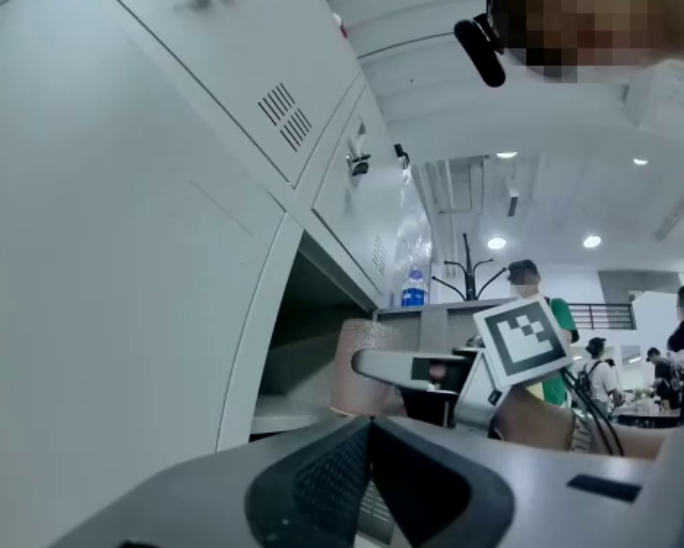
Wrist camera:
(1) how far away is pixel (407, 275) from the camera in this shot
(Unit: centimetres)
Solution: It's about 59.6 cm away.
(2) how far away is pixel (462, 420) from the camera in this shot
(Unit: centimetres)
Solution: It's about 12.5 cm away.
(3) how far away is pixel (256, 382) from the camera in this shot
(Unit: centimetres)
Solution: It's about 16.5 cm away.
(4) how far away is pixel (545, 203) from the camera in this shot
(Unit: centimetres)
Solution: It's about 354.4 cm away.
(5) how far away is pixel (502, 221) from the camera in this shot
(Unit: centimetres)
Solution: It's about 443.6 cm away.
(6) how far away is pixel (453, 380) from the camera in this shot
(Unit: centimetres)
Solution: It's about 15.0 cm away.
